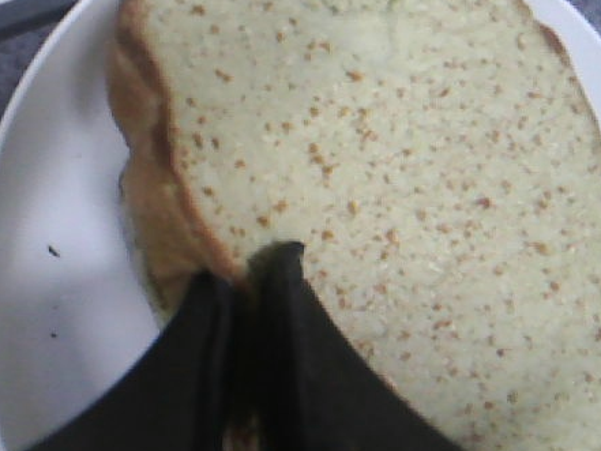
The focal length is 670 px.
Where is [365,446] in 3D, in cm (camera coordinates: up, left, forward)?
(-2.2, -0.7, 7.1)

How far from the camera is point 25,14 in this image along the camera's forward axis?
0.145 metres

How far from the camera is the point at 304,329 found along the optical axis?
9.9 cm

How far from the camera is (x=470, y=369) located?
13.7cm

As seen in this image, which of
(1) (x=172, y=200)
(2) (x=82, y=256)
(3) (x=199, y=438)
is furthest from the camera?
(2) (x=82, y=256)

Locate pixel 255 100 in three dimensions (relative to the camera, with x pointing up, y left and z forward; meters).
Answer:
(0.024, 0.008, 0.124)

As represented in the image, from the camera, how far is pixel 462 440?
0.135 m

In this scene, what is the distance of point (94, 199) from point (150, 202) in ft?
0.086

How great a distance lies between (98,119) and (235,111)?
0.133ft

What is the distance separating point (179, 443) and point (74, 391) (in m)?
0.082

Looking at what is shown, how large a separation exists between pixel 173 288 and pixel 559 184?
86 millimetres

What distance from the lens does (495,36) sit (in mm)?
147

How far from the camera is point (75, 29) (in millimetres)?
133

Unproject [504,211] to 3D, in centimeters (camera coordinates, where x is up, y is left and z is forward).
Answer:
(0.3, -4.3, 14.4)

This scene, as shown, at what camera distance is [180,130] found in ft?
0.403

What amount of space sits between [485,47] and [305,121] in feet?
0.154

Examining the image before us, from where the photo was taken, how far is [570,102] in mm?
153

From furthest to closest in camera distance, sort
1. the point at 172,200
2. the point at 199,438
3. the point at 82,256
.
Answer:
the point at 82,256 → the point at 172,200 → the point at 199,438

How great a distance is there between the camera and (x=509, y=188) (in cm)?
14.4

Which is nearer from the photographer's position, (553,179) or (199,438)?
(199,438)

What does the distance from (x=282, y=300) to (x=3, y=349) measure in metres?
0.061

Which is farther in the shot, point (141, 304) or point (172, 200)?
point (141, 304)

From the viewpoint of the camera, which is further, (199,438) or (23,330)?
(23,330)
